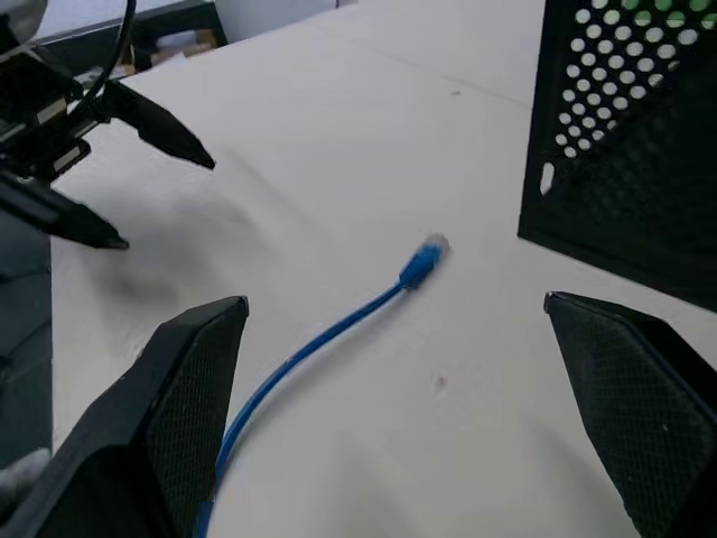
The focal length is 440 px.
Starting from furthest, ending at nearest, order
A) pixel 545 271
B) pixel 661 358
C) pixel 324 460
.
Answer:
pixel 545 271 > pixel 324 460 > pixel 661 358

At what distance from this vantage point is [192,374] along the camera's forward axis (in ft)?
0.229

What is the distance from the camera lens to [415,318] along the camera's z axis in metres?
0.213

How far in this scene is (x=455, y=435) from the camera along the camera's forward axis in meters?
0.169

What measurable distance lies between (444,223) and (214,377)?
0.664 ft

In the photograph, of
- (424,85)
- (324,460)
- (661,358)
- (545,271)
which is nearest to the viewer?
(661,358)

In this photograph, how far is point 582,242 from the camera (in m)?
0.220

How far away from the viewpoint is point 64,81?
0.231 m

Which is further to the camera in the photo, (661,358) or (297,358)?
(297,358)

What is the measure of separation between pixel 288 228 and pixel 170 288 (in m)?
0.079

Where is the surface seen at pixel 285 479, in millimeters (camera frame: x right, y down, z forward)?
(-26, 79, 167)

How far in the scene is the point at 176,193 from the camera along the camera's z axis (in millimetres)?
334

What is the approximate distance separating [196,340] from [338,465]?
115 mm

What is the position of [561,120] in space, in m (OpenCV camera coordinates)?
(0.091, -0.065, 0.190)

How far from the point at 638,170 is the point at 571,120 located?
3.4cm

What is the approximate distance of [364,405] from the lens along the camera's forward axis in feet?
0.605

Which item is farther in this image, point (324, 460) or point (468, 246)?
point (468, 246)

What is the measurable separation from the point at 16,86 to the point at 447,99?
1.000ft

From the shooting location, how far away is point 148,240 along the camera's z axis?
11.63 inches

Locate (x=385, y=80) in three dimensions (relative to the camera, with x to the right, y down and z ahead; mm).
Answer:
(33, -189, 439)

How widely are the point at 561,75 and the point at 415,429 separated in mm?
155

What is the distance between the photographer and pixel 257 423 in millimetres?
185

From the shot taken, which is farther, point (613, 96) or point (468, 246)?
point (468, 246)
